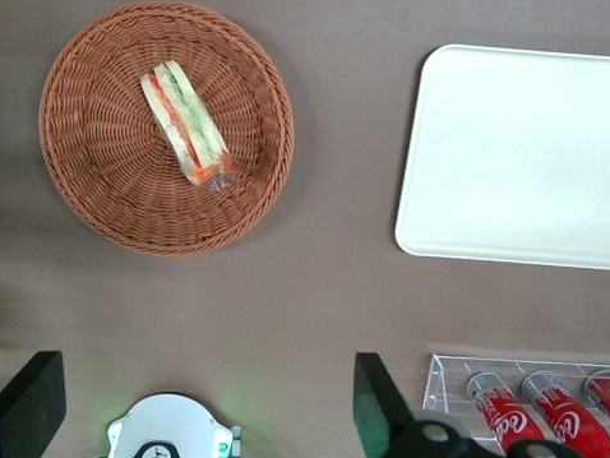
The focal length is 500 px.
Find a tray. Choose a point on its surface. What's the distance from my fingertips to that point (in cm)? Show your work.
Where the fingertips would meet: at (212, 360), depth: about 16.3 cm
Tray: at (534, 157), depth: about 61.3 cm
Forward = object depth - fingertip depth = 61.3 - 16.3 = 45.0 cm
Right of the fingertips: about 36.6 cm
Down from the fingertips: about -10.8 cm
Distance = sqrt(forward^2 + right^2 + down^2) = sqrt(45.0^2 + 36.6^2 + (-10.8)^2) = 59.0 cm
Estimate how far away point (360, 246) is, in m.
0.658
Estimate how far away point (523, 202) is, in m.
0.630
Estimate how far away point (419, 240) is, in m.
0.649
